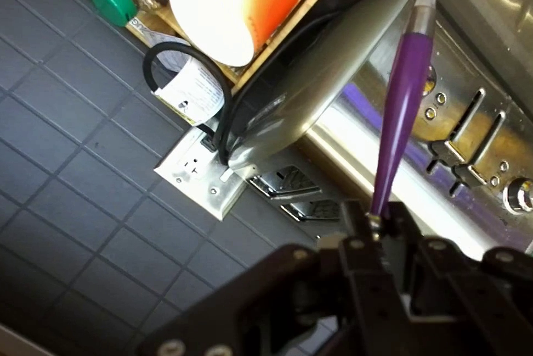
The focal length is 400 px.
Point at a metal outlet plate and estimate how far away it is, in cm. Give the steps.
Position in the image: (202, 174)
Opposite edges: (173, 147), (237, 198)
Span in the image = sqrt((237 - 173)^2 + (198 - 147)^2) = 82 px
True span ≈ 11.3 cm
Distance = focal length * true span / span in the image = 400 * 11.3 / 82 = 55.1 cm
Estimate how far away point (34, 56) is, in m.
0.491
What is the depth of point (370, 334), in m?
0.082
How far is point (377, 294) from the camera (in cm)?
9.7
